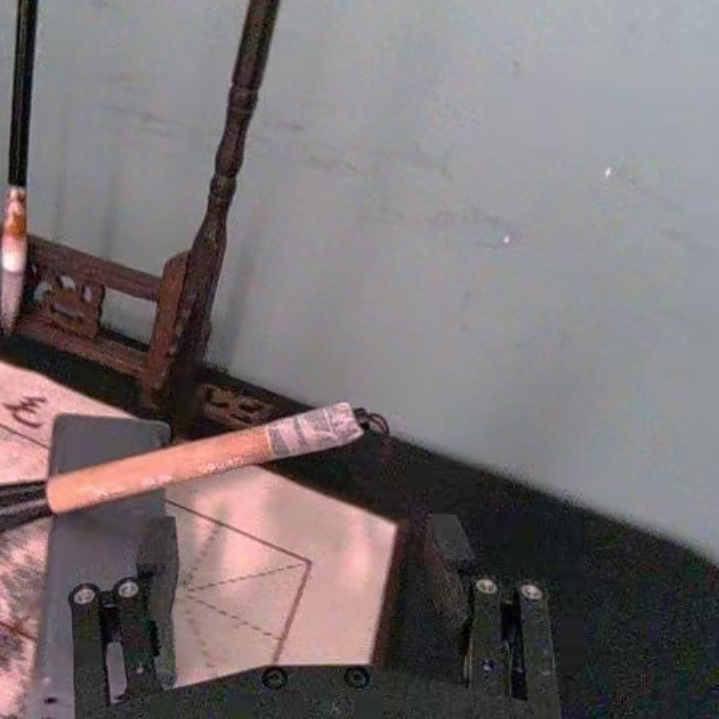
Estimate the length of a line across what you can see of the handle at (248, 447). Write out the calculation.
Actual size ≈ 11.2 cm
Endpoints: (49, 497), (357, 420)
Size in pixels = sqrt((357 - 49)^2 + (497 - 420)^2) = 317 px
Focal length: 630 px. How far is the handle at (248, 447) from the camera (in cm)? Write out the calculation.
Distance = focal length * actual size / size in pixels = 630 * 11.2 / 317 = 22.3 cm
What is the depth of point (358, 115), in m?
0.374
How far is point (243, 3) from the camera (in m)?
0.369
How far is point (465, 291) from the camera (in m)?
0.396
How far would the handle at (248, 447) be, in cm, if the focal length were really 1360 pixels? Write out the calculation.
Distance = focal length * actual size / size in pixels = 1360 * 11.2 / 317 = 48.1 cm
